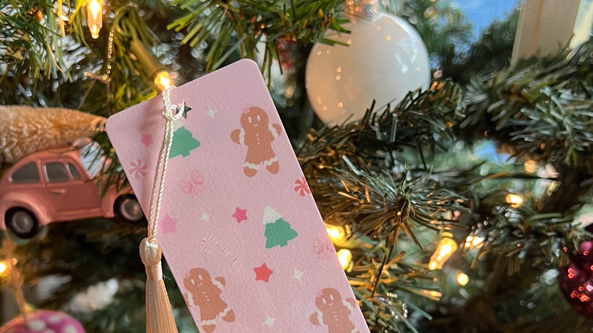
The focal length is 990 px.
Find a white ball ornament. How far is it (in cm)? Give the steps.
Location: (366, 66)
Edges: (310, 100), (418, 34)
Apparent size = sqrt((418 - 310)**2 + (100 - 34)**2) = 127 px
Real size ~ 7.2 cm
Distance from the camera = focal length * real size / apparent size = 990 * 7.2 / 127 = 56.1 cm
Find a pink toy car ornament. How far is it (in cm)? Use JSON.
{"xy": [59, 191], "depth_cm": 55.1}
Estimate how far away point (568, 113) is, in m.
0.53
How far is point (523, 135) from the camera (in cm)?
53.9
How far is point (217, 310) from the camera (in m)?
0.48
